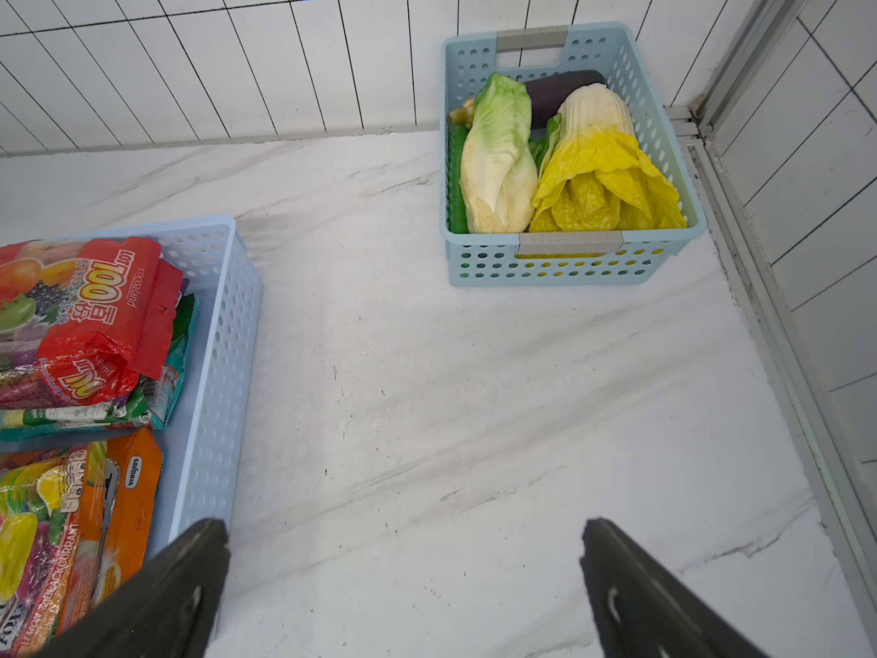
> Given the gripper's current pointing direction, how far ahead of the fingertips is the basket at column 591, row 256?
Approx. 253 mm
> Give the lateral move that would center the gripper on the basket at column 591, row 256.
162 mm right
